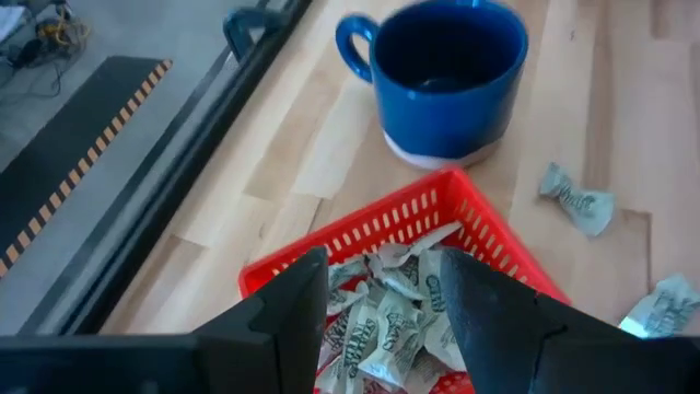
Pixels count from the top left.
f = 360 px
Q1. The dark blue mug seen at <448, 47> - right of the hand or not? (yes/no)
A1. Yes

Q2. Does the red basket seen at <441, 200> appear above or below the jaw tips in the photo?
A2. Above

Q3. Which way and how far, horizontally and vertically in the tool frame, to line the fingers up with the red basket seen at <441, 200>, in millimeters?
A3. Right 49 millimeters, down 26 millimeters

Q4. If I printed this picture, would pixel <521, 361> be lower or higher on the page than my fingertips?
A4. Lower

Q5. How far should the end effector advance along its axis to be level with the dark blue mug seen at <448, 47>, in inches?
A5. 8.4 inches

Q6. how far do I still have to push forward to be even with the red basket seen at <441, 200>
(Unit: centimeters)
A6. 12.7 centimeters

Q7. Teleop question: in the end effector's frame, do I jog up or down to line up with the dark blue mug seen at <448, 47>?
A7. Up

